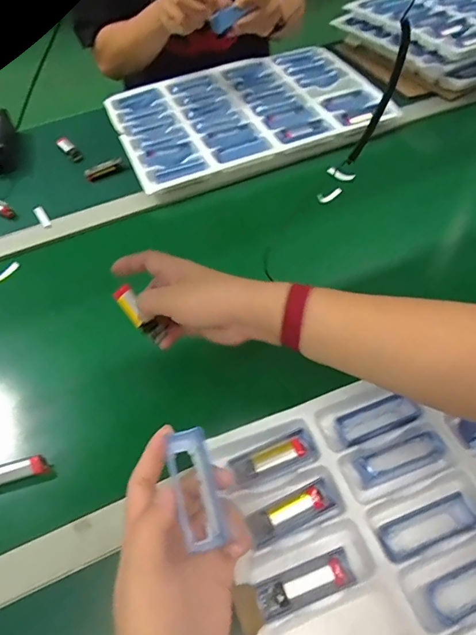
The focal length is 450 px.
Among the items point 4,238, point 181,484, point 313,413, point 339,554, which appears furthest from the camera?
point 4,238

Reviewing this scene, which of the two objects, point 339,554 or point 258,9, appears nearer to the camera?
point 339,554

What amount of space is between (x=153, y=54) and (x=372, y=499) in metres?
0.865

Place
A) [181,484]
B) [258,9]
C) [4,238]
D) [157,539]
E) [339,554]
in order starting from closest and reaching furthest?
[157,539] < [181,484] < [339,554] < [4,238] < [258,9]

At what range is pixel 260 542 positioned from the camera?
1.249ft

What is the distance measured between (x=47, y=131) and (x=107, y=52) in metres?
0.218

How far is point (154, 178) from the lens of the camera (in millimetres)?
707

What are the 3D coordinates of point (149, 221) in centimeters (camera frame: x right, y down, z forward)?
(-13.9, -15.1, 71.1)

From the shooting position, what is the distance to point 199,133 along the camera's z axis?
2.529ft

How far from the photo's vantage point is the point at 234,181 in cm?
71.9

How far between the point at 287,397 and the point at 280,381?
27 millimetres

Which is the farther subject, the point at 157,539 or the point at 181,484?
the point at 181,484

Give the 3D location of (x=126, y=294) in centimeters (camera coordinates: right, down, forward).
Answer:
(-11.3, -2.3, 46.0)

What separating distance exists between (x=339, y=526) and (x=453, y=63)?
2.550 feet

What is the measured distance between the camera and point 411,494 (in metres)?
0.404

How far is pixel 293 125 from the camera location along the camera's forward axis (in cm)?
76.4

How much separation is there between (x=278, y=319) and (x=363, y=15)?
0.828 metres

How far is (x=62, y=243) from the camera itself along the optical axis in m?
0.667

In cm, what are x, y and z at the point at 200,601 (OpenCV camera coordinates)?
(-2.3, 18.0, 28.7)

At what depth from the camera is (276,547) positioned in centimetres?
38.0

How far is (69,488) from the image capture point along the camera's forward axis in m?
0.548

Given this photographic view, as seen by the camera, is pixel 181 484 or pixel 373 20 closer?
pixel 181 484

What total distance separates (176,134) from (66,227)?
0.250 meters
